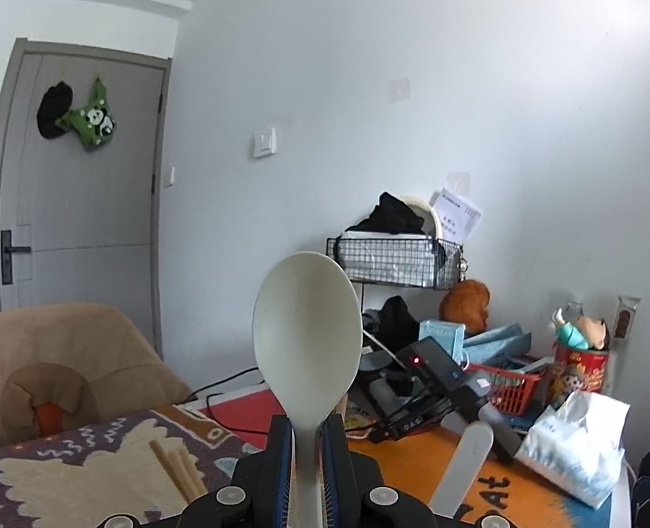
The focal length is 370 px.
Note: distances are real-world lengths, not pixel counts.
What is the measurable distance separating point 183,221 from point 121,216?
0.345m

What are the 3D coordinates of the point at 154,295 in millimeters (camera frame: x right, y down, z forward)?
(-840, 135, 1669)

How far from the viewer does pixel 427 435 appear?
1.552ft

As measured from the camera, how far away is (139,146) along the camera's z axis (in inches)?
61.69

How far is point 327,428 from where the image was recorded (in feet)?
0.335

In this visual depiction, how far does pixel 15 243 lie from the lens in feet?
3.685

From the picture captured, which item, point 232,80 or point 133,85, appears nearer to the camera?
point 232,80

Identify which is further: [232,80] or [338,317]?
[232,80]

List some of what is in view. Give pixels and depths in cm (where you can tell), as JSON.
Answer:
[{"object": "white utensil handle", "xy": [465, 473]}, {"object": "white spoon", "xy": [306, 327], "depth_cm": 11.3}, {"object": "tan chair", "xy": [46, 368], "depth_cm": 51.5}]

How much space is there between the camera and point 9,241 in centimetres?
110.1

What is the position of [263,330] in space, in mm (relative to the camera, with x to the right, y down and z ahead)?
(-19, 21, 113)

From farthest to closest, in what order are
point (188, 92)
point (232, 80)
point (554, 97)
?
point (188, 92)
point (232, 80)
point (554, 97)

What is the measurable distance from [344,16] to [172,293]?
1332 mm

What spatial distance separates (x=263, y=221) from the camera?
113.7 cm

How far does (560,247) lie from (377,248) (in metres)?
0.361

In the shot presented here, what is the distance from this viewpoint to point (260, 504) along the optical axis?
6.8 cm

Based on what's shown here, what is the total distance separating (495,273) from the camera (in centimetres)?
67.9

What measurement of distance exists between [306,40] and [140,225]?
1.141m
